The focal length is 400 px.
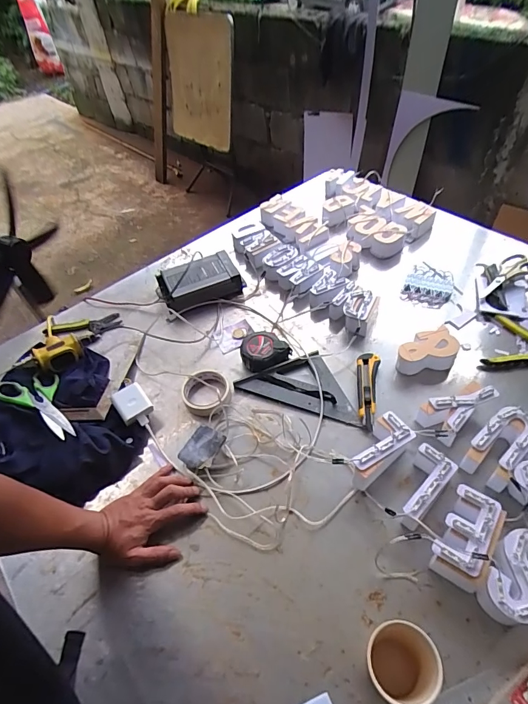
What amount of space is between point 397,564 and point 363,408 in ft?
0.80

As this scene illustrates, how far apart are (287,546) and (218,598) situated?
0.379ft

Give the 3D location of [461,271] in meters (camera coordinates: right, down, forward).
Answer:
(0.851, -0.346, 1.737)

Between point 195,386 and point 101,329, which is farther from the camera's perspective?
point 101,329

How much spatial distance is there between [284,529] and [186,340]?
0.42m

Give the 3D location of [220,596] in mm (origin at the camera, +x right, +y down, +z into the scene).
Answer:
(-60, 331, 547)

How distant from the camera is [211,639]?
0.52 m

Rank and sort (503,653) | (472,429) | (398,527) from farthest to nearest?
(472,429), (398,527), (503,653)

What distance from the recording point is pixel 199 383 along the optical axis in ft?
2.51

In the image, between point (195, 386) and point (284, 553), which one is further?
point (195, 386)

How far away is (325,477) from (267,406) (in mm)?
165

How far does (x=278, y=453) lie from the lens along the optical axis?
26.65 inches

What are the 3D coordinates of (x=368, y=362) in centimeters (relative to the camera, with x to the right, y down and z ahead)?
(20.0, 1.9, 77.7)

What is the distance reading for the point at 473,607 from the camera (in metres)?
0.51

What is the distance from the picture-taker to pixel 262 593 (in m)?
0.54

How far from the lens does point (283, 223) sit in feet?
3.60

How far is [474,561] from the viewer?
504mm

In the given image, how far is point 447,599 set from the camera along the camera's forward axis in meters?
0.53

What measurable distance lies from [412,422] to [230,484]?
0.33 m

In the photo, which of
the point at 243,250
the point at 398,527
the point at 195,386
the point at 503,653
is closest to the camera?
the point at 503,653

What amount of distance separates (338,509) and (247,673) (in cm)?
23.4

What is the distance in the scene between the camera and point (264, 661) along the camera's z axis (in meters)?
0.50

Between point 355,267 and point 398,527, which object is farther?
point 355,267
